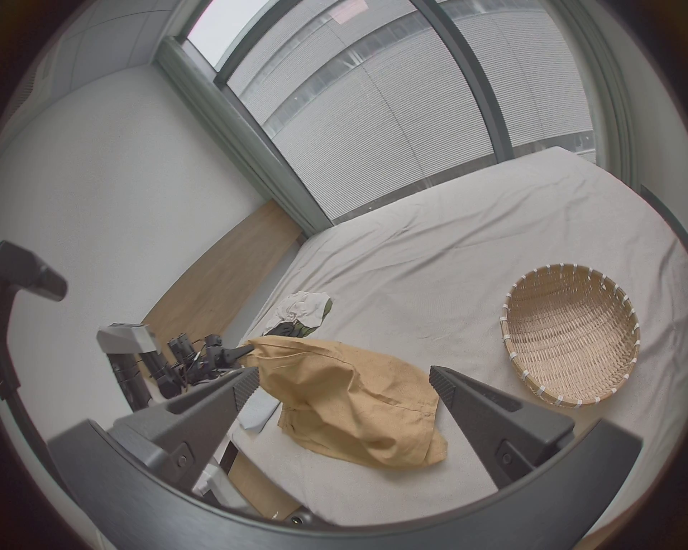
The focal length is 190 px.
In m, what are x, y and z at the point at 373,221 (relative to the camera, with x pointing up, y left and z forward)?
(0.335, -0.182, 1.117)

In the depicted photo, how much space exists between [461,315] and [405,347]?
0.15 meters

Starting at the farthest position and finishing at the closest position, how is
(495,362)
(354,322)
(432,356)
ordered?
1. (354,322)
2. (432,356)
3. (495,362)

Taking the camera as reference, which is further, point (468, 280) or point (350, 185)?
point (350, 185)

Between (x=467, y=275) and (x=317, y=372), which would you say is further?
(x=467, y=275)

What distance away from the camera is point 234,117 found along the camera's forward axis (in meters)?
0.97

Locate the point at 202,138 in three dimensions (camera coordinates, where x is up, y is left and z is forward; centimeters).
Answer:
(110.9, 113.4, 105.5)

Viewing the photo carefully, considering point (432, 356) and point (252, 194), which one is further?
point (252, 194)

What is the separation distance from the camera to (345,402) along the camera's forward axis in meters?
0.31

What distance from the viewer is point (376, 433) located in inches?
9.21

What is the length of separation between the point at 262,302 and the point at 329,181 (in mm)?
1036

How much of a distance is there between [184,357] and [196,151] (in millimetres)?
1522

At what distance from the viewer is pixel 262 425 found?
0.45 meters

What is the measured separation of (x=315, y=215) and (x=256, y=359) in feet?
4.34

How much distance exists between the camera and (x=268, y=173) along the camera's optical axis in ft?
4.11

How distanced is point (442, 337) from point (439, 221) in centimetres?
52.7

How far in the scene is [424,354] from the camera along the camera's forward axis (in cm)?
38.4

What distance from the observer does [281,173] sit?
1259 millimetres

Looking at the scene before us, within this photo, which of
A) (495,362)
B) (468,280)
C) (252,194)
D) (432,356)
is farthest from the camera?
(252,194)

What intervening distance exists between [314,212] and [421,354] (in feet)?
4.44

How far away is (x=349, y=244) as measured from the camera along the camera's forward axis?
1.05 metres

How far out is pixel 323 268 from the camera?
1009mm

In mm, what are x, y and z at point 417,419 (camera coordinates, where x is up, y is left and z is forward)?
(-239, -122, 248)
